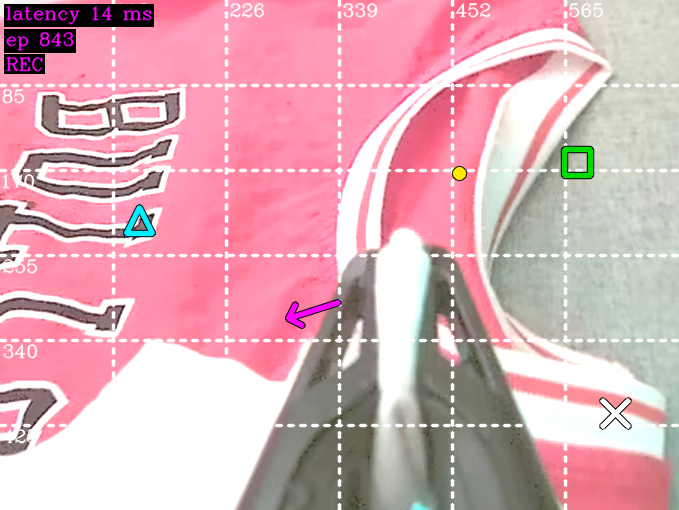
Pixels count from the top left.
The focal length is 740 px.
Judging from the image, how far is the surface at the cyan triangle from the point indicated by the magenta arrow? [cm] 6.8
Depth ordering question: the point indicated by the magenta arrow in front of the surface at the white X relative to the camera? no
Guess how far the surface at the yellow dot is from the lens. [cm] 20.6
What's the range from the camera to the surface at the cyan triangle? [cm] 23.7
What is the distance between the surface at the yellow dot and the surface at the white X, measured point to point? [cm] 8.2
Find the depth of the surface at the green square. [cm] 21.2
